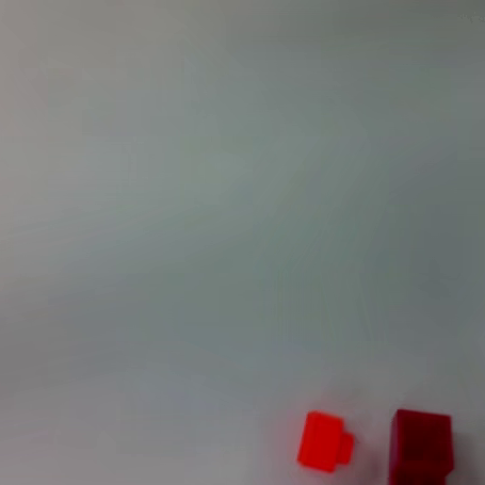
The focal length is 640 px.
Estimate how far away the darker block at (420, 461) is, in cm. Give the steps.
True span ≈ 1.8 cm
Edge pixels: (389, 460), (453, 463)
Span in pixels = √((453 - 389)² + (463 - 460)²) = 64 px
Distance from the camera = focal length × true span / span in pixels = 640 × 1.8 / 64 = 18.0 cm
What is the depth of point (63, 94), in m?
0.233
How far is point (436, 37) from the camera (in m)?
0.237
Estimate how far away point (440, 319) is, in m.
0.210
